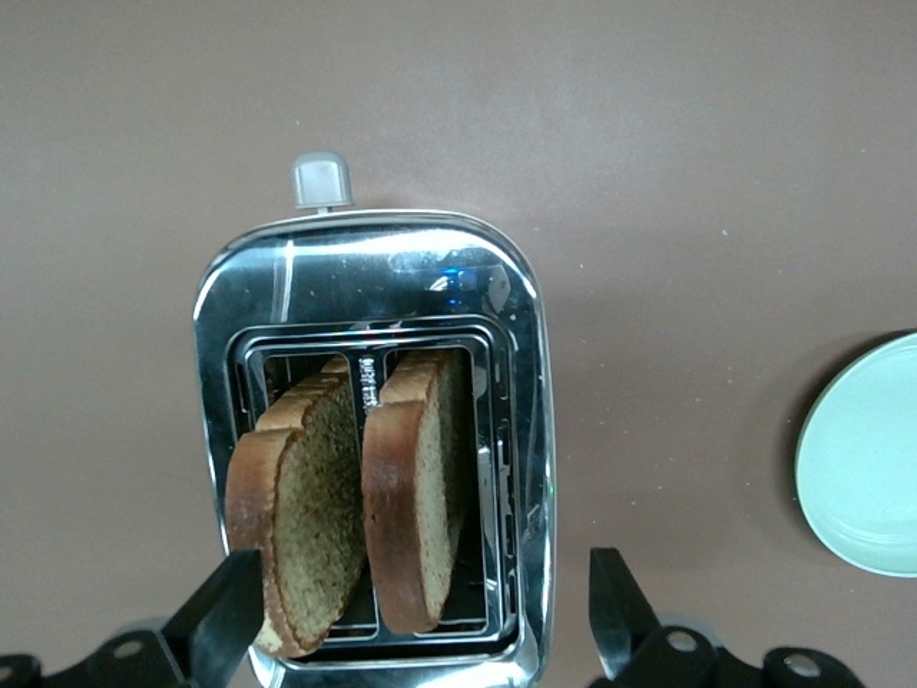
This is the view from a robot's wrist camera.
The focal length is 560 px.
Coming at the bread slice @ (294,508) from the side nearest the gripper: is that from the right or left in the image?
Right

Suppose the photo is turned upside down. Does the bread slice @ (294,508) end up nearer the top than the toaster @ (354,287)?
Yes

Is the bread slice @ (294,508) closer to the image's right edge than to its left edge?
No

